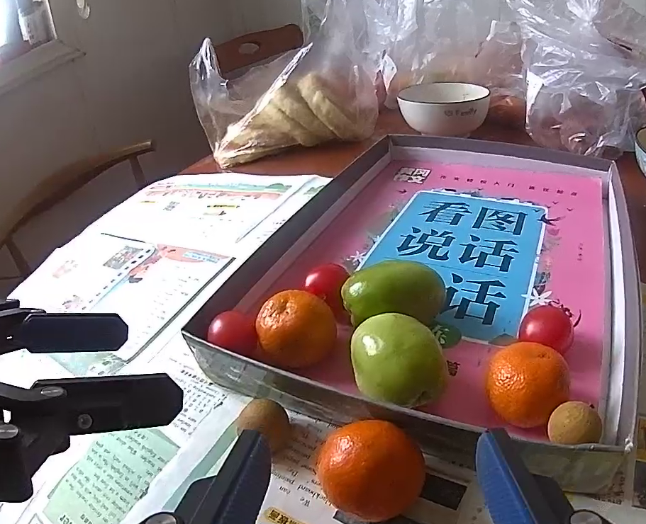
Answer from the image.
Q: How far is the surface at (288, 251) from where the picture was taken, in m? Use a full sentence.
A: The surface at (288, 251) is at a depth of 0.312 metres.
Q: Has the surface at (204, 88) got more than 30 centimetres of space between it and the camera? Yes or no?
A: yes
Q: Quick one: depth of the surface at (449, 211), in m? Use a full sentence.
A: Seen from the camera, the surface at (449, 211) lies at a depth of 0.342 metres.
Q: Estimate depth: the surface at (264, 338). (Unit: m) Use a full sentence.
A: The camera is separated from the surface at (264, 338) by 0.218 metres.
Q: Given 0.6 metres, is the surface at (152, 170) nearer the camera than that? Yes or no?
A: no
